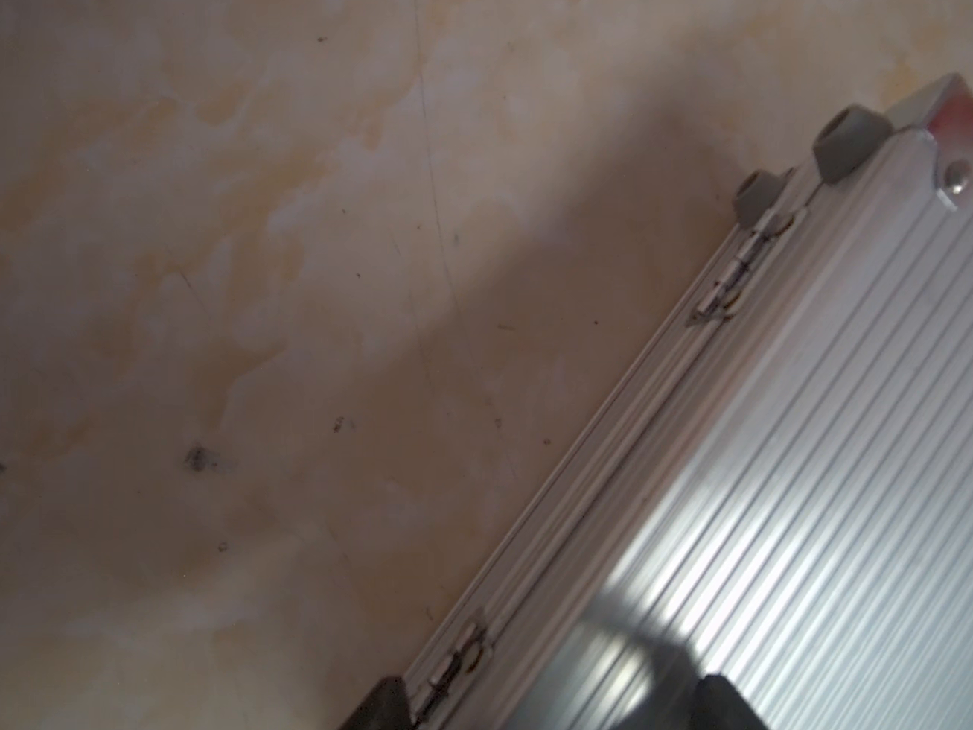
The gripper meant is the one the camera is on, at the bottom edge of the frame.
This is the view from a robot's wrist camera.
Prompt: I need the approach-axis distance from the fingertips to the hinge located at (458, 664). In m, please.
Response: Approx. 0.009 m.

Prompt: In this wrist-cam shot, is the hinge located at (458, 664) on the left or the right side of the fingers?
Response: Left, no doubt.

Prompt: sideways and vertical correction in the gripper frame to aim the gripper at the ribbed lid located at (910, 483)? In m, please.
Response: Go 0.076 m to the right and 0.031 m up.

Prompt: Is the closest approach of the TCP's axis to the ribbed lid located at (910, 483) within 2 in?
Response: No.

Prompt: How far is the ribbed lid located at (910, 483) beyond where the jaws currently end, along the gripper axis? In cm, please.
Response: 2.4 cm from the fingertips.

